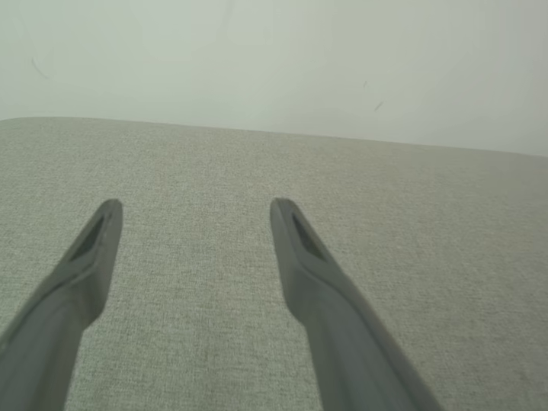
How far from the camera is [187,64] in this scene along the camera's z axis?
1.941 ft

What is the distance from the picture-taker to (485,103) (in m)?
0.699

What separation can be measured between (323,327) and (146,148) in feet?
1.149

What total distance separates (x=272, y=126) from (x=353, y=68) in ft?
0.515

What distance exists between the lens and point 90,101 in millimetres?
596

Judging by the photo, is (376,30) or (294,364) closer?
(294,364)

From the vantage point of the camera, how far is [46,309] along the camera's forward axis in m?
0.065

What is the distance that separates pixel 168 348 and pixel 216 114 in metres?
0.505

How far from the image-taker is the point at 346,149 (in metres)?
0.462

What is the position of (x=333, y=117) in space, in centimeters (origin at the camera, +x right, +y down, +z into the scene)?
(10.0, -15.4, 67.7)

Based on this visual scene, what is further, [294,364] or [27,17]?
[27,17]

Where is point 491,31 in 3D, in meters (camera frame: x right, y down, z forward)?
(0.333, -0.270, 0.638)

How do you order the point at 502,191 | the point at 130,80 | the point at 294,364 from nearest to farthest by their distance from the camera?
the point at 294,364 < the point at 502,191 < the point at 130,80

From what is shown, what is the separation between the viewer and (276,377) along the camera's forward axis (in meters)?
0.202

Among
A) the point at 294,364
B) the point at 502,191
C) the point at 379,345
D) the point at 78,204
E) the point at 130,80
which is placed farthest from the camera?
the point at 130,80

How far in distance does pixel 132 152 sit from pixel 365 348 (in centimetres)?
35.5

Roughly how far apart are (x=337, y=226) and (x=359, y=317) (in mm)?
240

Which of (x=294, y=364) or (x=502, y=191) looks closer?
(x=294, y=364)

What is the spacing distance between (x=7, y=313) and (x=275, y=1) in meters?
0.552

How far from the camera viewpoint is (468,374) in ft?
0.752

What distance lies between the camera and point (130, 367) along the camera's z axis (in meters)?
0.188

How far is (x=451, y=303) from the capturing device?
0.879ft

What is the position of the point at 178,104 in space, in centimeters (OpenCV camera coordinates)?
(-16.3, -17.7, 62.4)
